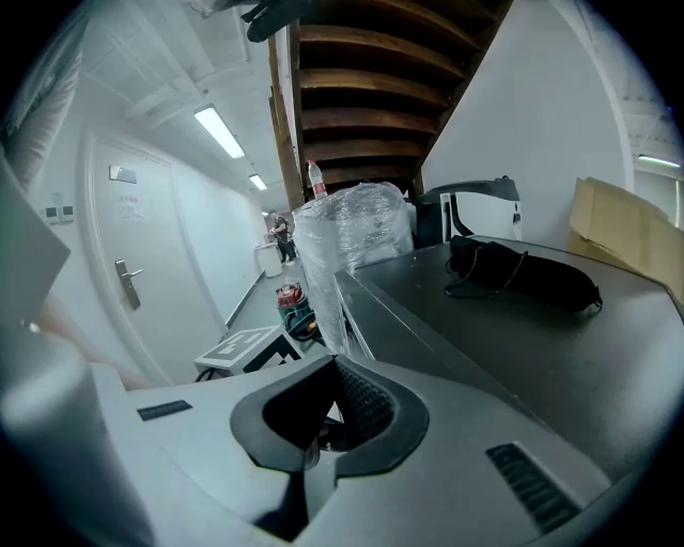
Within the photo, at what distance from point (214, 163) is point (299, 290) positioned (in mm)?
2605

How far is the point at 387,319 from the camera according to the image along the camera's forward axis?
0.553 ft

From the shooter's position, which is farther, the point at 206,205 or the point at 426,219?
the point at 206,205

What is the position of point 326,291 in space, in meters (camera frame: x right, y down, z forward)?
(-0.067, 0.080, 0.742)

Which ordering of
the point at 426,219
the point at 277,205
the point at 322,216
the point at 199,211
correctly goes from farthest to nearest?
the point at 277,205 → the point at 199,211 → the point at 426,219 → the point at 322,216

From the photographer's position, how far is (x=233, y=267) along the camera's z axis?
88.99 inches

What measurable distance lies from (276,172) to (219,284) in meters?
3.084

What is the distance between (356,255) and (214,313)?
68.49 inches

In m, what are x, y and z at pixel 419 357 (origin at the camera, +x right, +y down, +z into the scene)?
(0.062, 0.066, 0.112)

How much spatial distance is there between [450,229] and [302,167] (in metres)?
1.132

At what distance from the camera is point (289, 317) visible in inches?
52.24

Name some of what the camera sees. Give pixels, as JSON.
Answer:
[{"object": "black bag", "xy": [525, 271]}]

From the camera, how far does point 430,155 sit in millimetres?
1235

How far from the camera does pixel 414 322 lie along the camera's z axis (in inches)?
6.11

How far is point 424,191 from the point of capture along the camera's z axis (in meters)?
1.533

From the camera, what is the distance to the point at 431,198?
92.5 cm

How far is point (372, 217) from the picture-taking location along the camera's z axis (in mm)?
632

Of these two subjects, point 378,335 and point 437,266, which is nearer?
point 378,335
